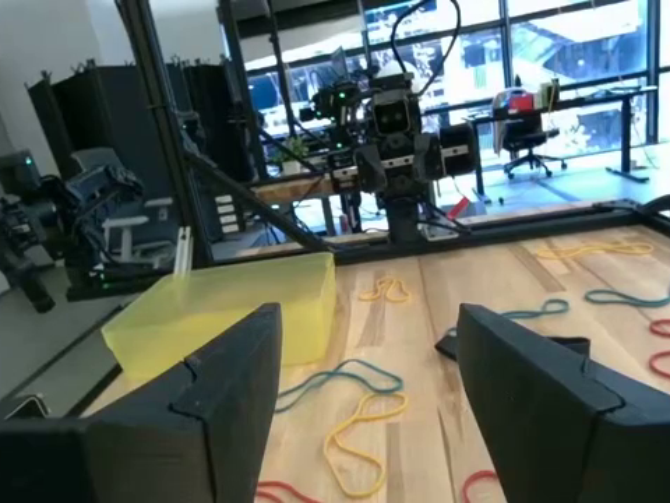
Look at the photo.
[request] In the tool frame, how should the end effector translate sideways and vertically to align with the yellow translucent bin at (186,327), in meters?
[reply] left by 0.169 m, then down by 0.191 m
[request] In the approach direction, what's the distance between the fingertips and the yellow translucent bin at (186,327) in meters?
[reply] 0.330 m
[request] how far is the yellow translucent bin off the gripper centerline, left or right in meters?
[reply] left by 0.169 m
